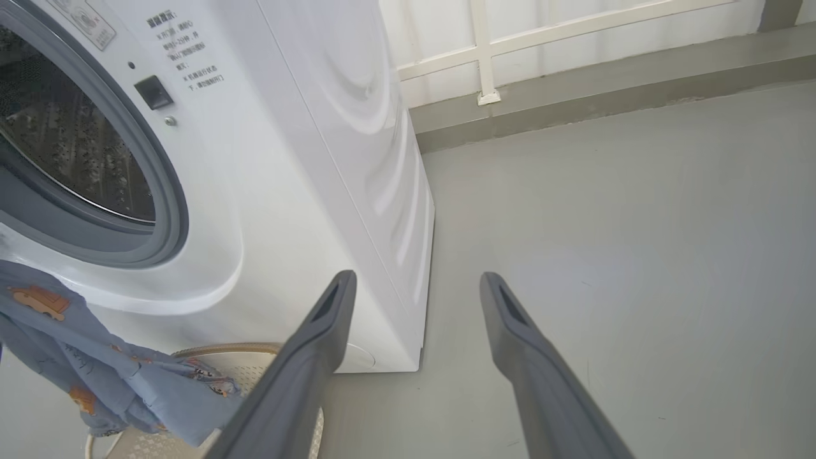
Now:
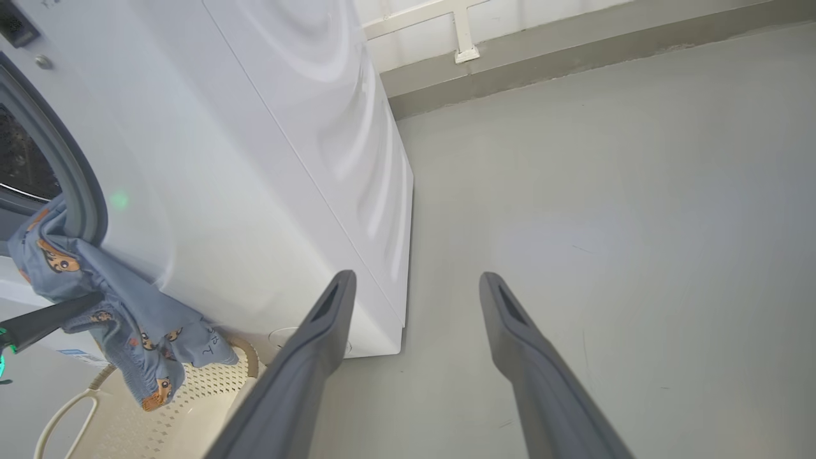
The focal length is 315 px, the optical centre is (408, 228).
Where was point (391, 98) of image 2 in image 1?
[418, 134]
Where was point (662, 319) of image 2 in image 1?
[660, 355]
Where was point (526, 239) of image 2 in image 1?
[537, 273]
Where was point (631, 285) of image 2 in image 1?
[633, 322]
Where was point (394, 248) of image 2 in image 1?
[417, 274]
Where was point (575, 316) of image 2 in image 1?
[580, 347]
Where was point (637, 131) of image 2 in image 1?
[645, 178]
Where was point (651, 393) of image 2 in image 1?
[646, 421]
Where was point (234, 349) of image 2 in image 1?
[272, 356]
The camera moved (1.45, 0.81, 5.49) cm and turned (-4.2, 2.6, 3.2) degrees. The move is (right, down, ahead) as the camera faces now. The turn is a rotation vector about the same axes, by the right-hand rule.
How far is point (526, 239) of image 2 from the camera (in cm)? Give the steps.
Match in image 1: (537, 273)
Lens distortion: small
Without the rotation = (537, 273) rotated by (4.2, -2.6, -3.2) degrees = (521, 242)
Parallax in x = 521 - 526 = -5 px, too small to triangulate
Estimated depth ≈ 47.8 cm
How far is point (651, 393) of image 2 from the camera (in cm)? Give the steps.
Match in image 1: (646, 421)
Lens distortion: too large to triangulate
Estimated depth ≈ 30.1 cm
